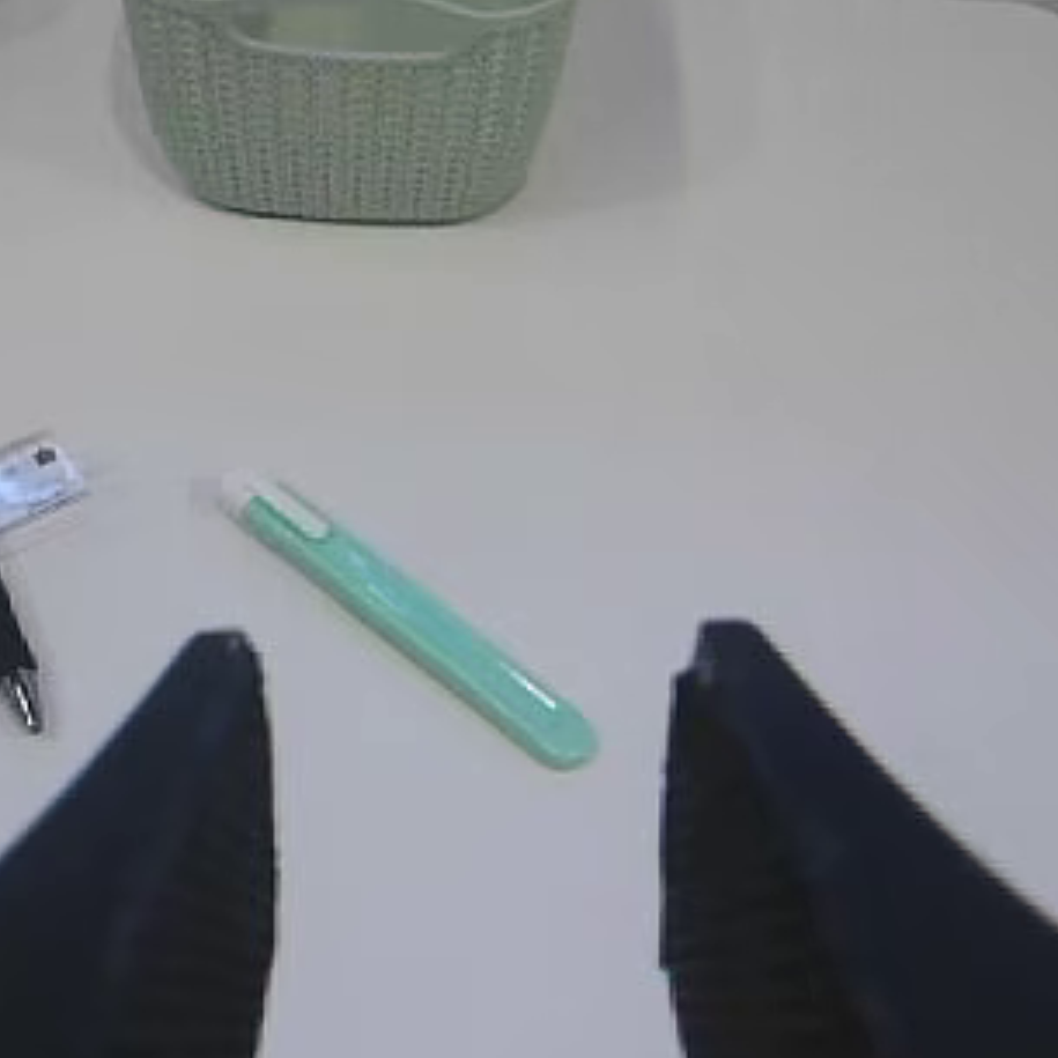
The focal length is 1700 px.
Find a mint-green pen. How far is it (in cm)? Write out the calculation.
Location: (275, 515)
Endpoints: (230, 477), (587, 758)
Span in the image = √((587 − 230)² + (758 − 477)²) = 454 px
True span ≈ 12.7 cm
Distance = focal length × true span ÷ span in the image = 1700 × 12.7 ÷ 454 = 47.6 cm
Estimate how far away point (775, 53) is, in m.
0.688
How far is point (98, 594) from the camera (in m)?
0.458
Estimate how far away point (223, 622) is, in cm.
45.3
